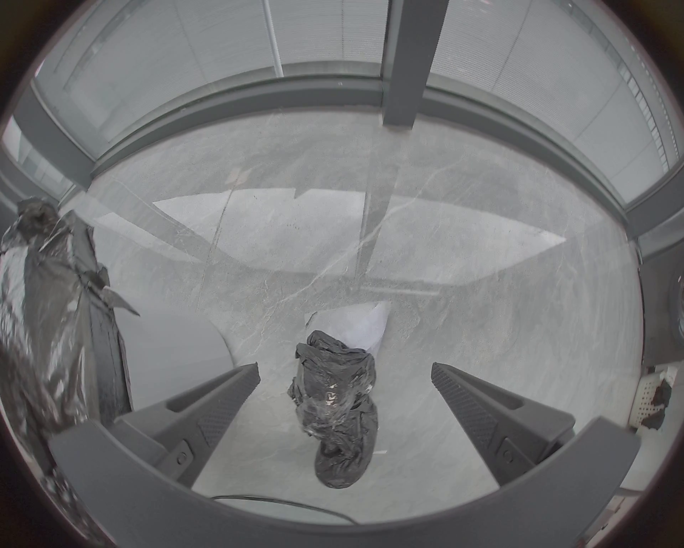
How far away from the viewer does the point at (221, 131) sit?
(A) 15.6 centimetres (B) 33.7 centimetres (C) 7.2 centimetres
B
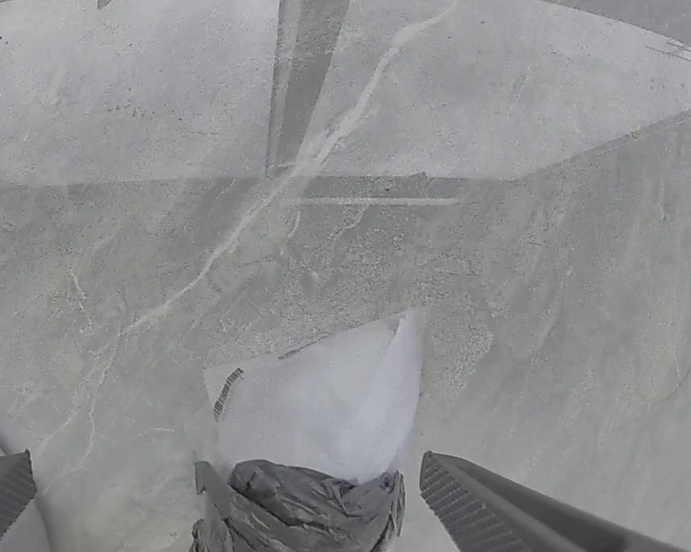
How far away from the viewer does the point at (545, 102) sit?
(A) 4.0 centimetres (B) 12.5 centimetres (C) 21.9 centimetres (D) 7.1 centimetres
C
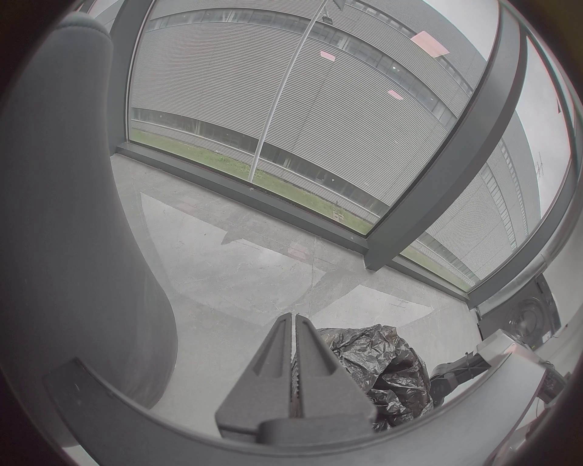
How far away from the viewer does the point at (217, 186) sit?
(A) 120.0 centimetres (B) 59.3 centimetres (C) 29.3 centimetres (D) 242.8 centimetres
B
